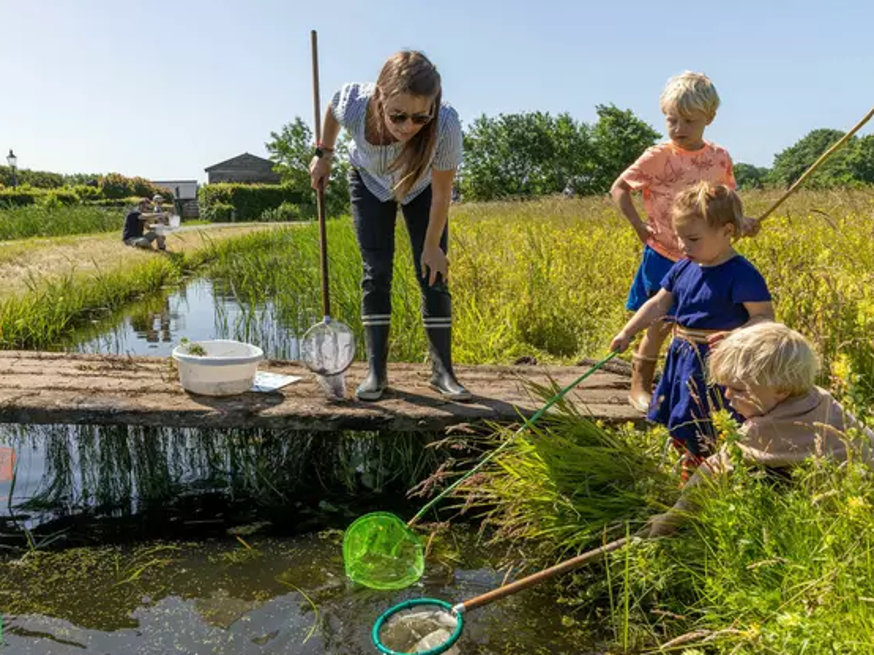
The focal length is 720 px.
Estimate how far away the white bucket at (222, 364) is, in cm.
313.7
